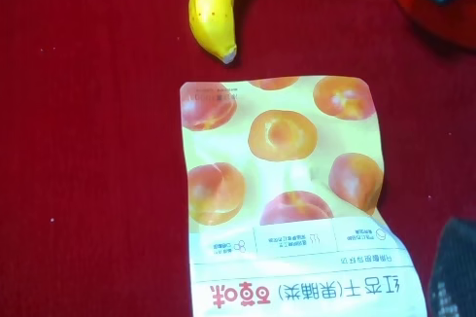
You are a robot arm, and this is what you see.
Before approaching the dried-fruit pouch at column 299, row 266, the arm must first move 7 cm right and 14 cm down.
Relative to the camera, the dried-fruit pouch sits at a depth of 35 cm.
